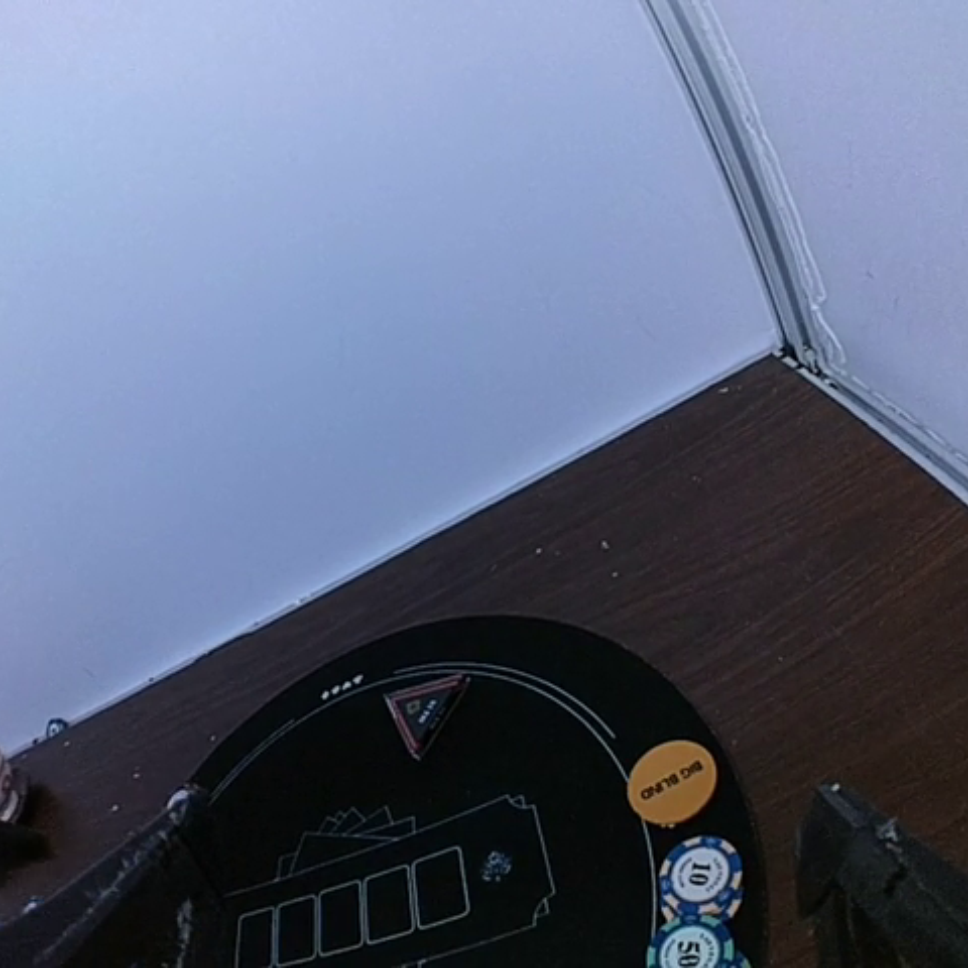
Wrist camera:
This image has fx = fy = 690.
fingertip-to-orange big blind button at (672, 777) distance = 27 cm.
